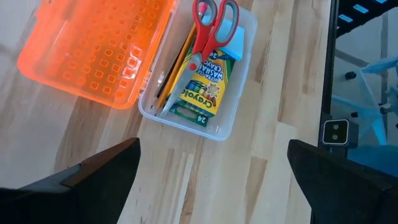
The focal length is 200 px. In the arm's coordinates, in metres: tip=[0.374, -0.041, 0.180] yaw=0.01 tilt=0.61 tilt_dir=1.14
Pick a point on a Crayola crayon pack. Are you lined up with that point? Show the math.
Crayola crayon pack: at (203, 87)
Where the gripper would land if it went straight down: (169, 152)
Error right in the image ≈ 0.042 m
Error up in the image ≈ 0.091 m
Image right, in the arm's axes = (cos(yaw), sin(yaw)) = (cos(0.01), sin(0.01)) = (1.000, 0.010)
Image up, in the arm's axes = (-sin(yaw), cos(yaw)) = (-0.010, 1.000)
Move = error right × image right + error up × image up = 0.042 × (1.000, 0.010) + 0.091 × (-0.010, 1.000) = (0.041, 0.091) m
Goal = tip + move = (0.374, -0.041) + (0.041, 0.091) = (0.415, 0.050) m
Distance to move = √(0.041² + 0.091²) = 0.100 m
Lined up (within 0.02 m)? 0.100 ≥ 0.02, so no
